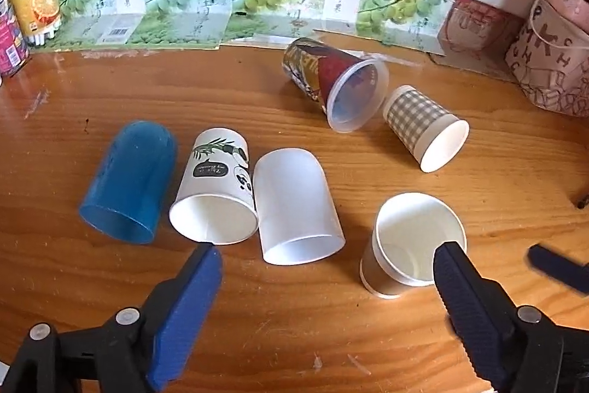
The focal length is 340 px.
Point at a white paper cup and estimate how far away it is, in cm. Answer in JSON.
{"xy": [301, 228], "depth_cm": 24.5}
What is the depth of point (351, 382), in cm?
22.5
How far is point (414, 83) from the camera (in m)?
0.468
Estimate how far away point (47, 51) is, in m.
0.390
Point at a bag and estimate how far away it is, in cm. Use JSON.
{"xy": [562, 68], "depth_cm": 44.0}
